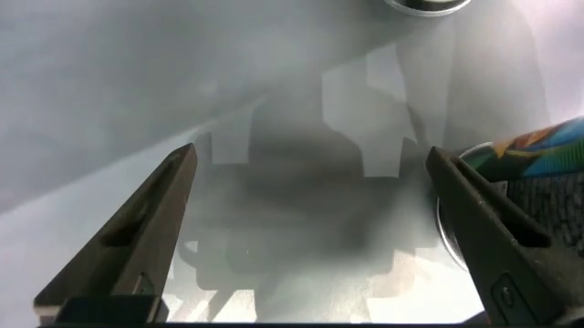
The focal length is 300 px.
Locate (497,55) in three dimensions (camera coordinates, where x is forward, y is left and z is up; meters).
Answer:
(0.148, -0.105, 0.059)

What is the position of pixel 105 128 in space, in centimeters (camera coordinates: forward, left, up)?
(13.9, 8.8, 2.0)

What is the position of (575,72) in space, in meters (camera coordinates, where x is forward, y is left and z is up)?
(0.148, -0.144, 0.050)

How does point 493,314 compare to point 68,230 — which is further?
point 68,230

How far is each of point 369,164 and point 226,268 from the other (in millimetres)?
80

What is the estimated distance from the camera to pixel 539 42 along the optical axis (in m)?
0.150

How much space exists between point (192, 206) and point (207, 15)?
96 millimetres

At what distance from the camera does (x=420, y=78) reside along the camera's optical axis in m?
0.146

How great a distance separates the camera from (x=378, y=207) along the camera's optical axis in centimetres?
13.7

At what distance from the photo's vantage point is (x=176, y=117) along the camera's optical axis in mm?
141

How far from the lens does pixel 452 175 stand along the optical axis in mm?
105

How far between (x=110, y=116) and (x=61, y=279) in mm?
96

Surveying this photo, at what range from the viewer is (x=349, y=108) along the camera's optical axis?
0.468 feet

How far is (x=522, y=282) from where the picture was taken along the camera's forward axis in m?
0.073

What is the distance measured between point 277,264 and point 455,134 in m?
0.105

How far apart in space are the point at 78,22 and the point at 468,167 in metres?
0.192

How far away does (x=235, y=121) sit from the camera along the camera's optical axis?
0.141m

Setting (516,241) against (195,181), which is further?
(195,181)

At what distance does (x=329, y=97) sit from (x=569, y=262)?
10.5cm

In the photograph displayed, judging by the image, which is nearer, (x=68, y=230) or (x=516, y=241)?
(x=516, y=241)

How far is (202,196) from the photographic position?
135 mm
